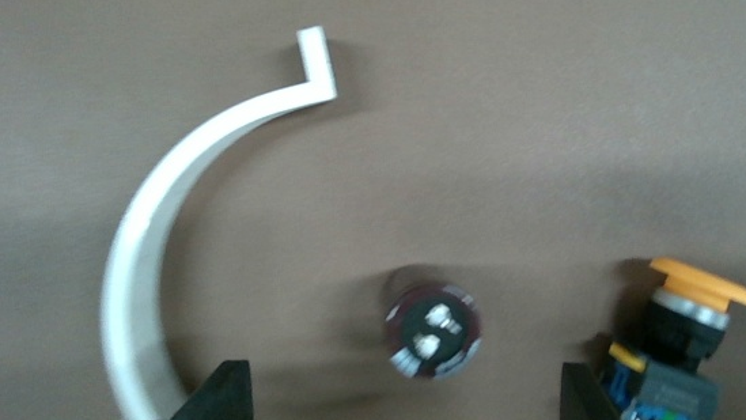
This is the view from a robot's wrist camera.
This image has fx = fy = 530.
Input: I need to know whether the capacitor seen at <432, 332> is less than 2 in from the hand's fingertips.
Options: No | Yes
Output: Yes
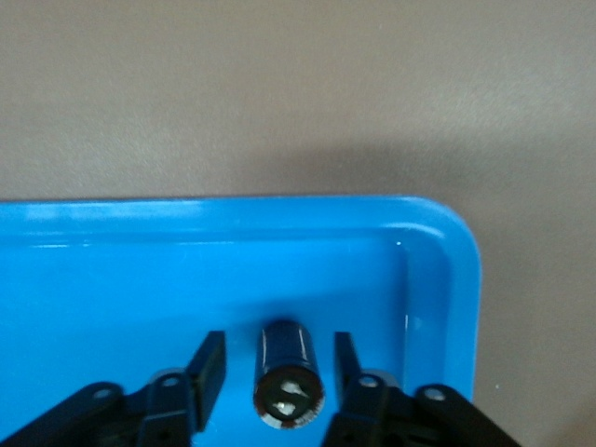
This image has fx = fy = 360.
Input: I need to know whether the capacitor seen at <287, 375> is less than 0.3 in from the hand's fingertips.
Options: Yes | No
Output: No
